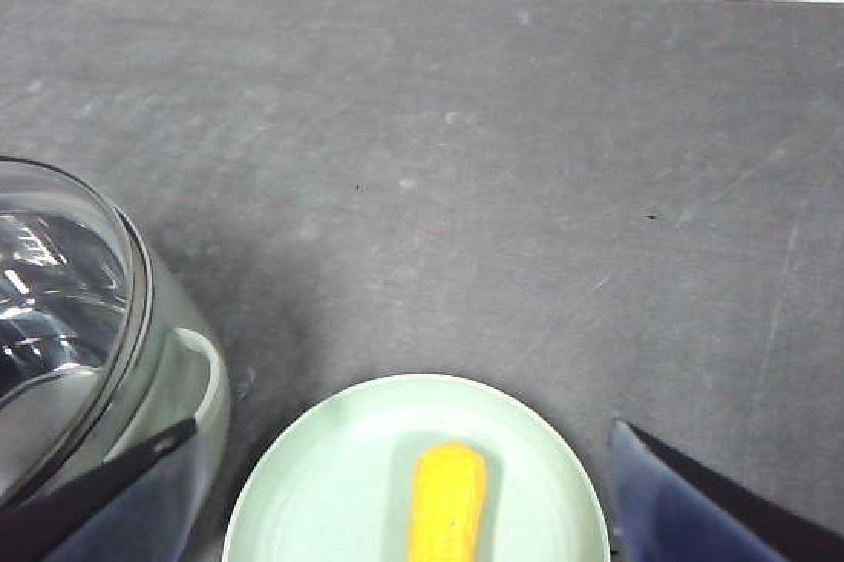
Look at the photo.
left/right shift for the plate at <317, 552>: 0.048 m left.
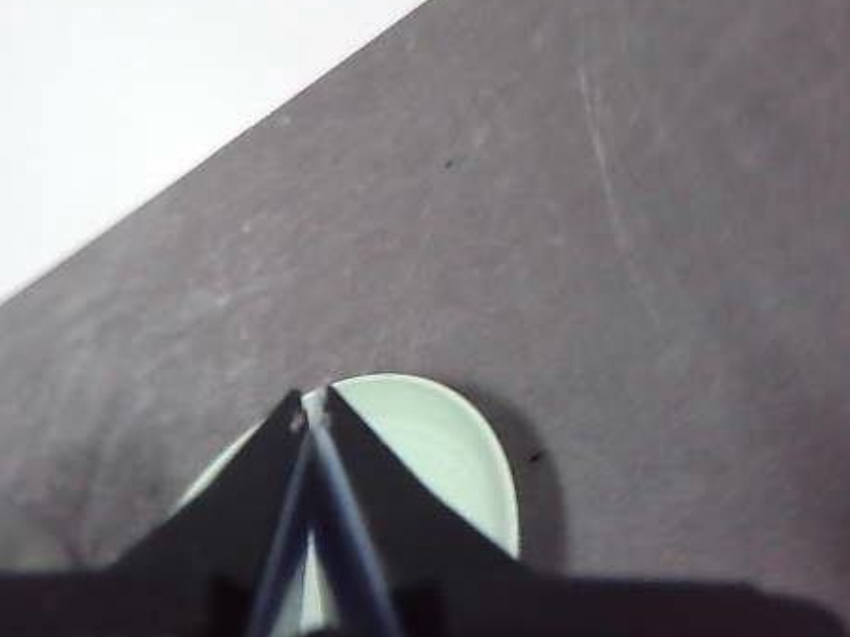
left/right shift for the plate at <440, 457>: 0.054 m right.
